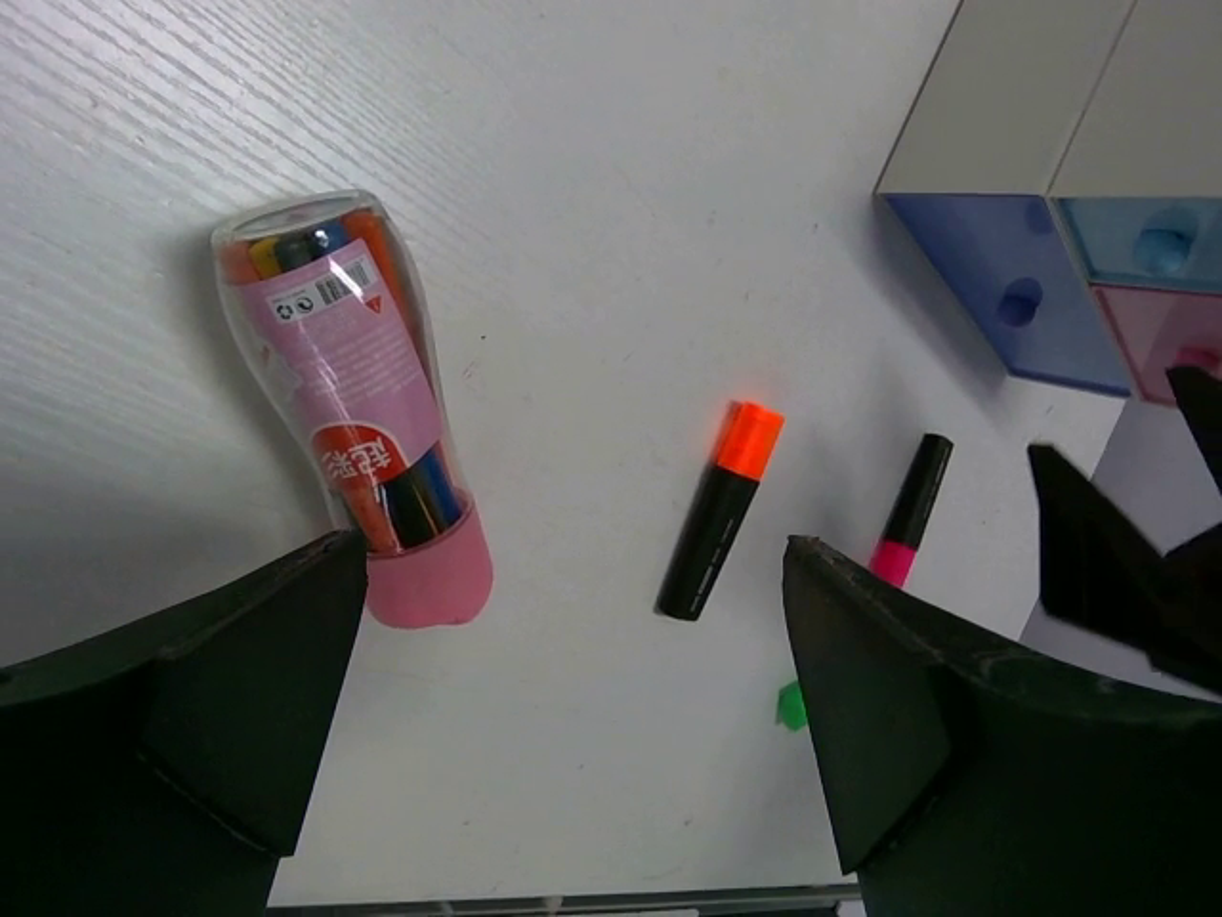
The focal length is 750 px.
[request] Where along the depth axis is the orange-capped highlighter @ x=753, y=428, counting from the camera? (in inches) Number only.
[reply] 13
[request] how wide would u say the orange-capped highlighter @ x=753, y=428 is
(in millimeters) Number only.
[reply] 23
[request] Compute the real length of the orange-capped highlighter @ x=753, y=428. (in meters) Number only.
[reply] 0.10
